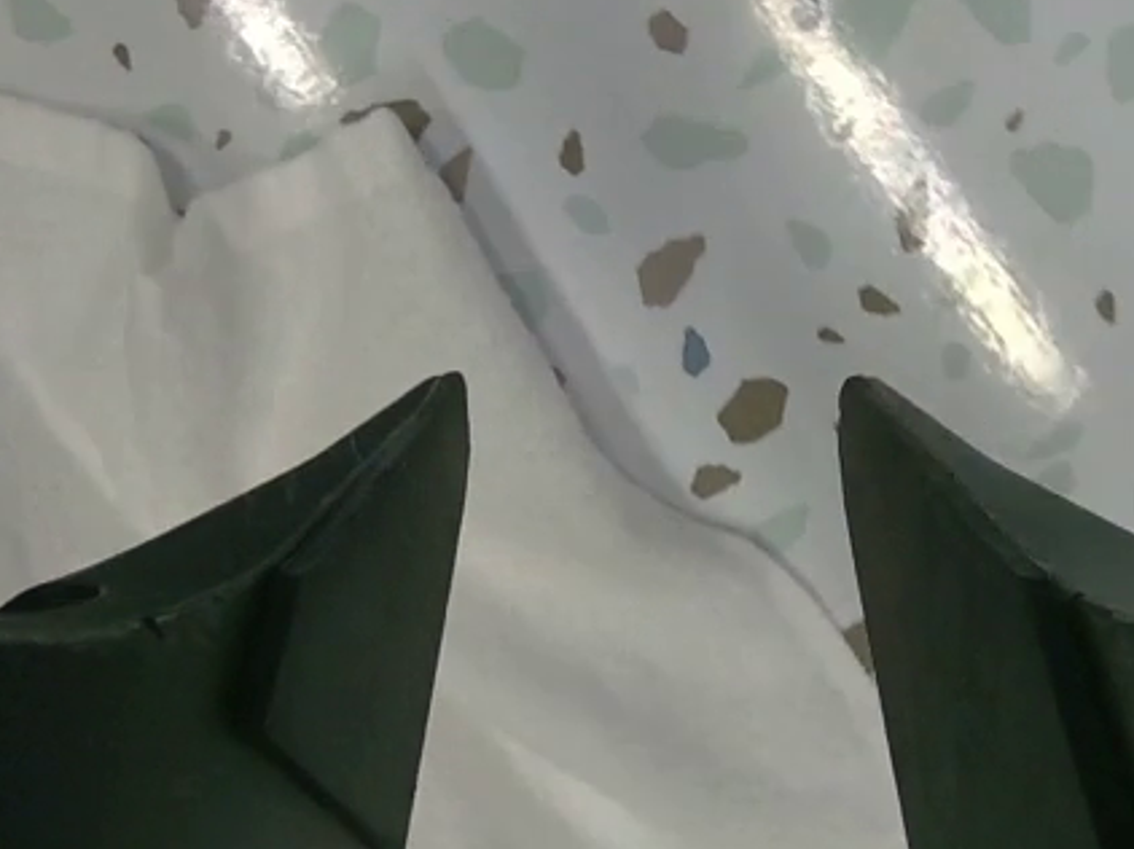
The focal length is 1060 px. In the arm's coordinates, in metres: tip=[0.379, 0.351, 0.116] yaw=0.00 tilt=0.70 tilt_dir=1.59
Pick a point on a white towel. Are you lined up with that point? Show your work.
White towel: pixel (38, 366)
Going straight down, the gripper lands at: (663, 270)
Gap right in the picture ≈ -0.156 m
Gap up in the picture ≈ -0.025 m
Picture right, in the arm's axes = (cos(yaw), sin(yaw)) = (cos(0.00), sin(0.00)) = (1.000, 0.000)
Picture up, in the arm's axes = (-sin(yaw), cos(yaw)) = (0.000, 1.000)
Move = gap right × picture right + gap up × picture up = -0.156 × (1.000, 0.000) + (-0.025) × (0.000, 1.000) = (-0.156, -0.025) m
New position = tip + move = (0.379, 0.351) + (-0.156, -0.025) = (0.223, 0.326) m
Distance to move = √((-0.156)² + (-0.025)²) = 0.158 m
Lined up (within 0.02 m)? 0.158 ≥ 0.02, so no
